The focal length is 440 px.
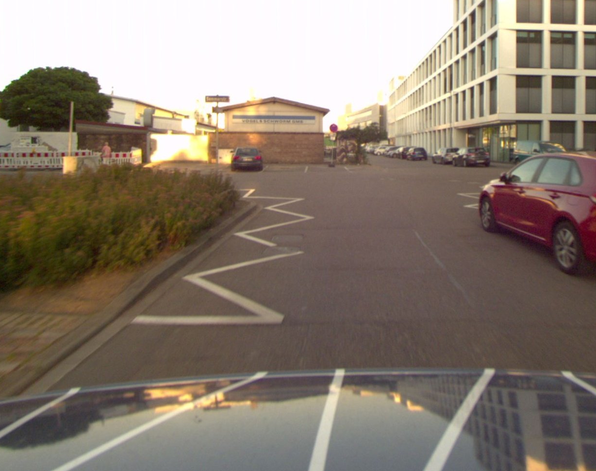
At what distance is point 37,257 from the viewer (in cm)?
475

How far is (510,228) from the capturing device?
6.63 meters

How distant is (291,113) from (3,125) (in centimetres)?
2412

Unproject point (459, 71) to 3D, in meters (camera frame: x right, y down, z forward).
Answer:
(16.09, -16.03, 40.15)

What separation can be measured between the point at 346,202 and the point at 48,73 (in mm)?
28917

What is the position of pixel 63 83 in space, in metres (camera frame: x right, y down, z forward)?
(-16.63, -11.00, 31.96)

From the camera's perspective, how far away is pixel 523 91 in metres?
30.4

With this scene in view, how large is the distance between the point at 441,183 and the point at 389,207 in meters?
8.44

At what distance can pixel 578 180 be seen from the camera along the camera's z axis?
493 centimetres

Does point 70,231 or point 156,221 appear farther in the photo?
point 156,221

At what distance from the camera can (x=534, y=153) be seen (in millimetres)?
26114

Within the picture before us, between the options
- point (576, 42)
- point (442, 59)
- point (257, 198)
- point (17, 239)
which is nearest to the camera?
point (17, 239)

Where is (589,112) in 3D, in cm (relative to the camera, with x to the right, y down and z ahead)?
(2240, -921, 3062)

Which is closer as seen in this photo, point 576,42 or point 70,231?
point 70,231

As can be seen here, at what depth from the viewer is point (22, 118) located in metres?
32.8

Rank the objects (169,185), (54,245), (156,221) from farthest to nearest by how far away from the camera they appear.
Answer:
(169,185)
(156,221)
(54,245)

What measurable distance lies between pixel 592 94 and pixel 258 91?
26307 mm

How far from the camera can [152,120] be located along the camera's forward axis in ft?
143

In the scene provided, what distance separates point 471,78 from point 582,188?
37.8 metres

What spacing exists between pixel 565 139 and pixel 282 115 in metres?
21.5

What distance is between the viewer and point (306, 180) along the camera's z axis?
19275 millimetres

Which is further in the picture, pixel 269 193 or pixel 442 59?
pixel 442 59

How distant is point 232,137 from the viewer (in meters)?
31.1
